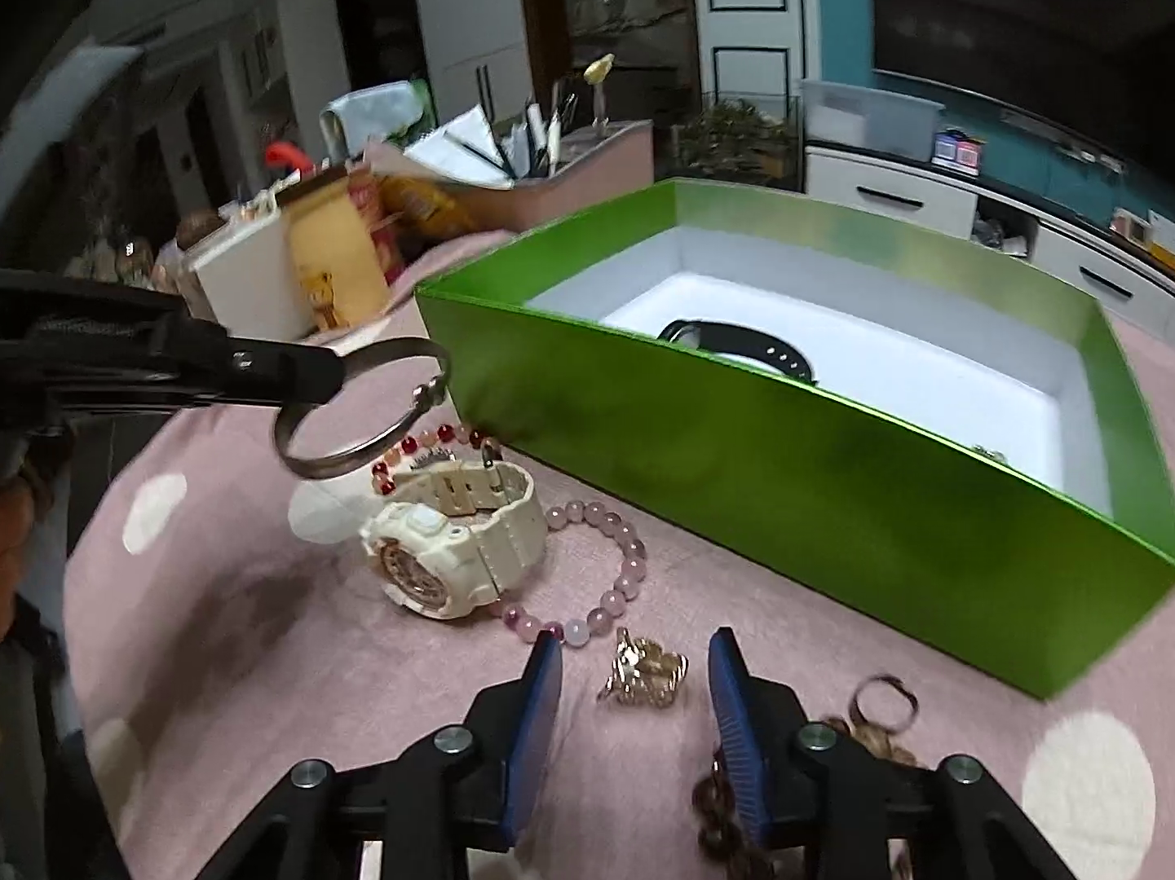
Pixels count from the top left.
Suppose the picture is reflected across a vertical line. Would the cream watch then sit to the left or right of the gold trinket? Right
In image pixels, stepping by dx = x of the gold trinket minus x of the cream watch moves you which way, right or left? Right
